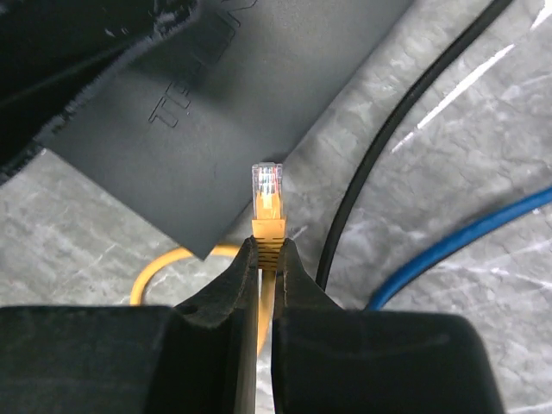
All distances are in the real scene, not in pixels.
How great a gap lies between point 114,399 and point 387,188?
15.2 cm

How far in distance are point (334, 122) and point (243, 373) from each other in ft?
0.39

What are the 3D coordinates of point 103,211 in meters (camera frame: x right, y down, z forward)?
(-0.098, 0.004, 0.185)

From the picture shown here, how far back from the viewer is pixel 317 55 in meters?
0.14

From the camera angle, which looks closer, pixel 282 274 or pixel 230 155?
pixel 282 274

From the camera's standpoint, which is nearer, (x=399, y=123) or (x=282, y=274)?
(x=282, y=274)

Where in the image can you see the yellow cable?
(159, 267)

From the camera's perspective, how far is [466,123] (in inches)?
5.90

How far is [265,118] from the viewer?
0.15 metres

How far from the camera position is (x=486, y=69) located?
0.14 meters

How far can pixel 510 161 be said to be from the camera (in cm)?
15.3

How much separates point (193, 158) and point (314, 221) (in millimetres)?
67

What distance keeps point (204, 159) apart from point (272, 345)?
0.12 m

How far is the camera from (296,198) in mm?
170

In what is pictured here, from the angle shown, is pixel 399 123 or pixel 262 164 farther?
pixel 399 123

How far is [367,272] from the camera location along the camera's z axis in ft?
0.59

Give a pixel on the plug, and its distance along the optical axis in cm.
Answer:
[267, 194], 13.0 cm

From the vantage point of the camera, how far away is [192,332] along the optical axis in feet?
0.14

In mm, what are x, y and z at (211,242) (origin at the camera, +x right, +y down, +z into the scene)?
(-36, 19, 173)
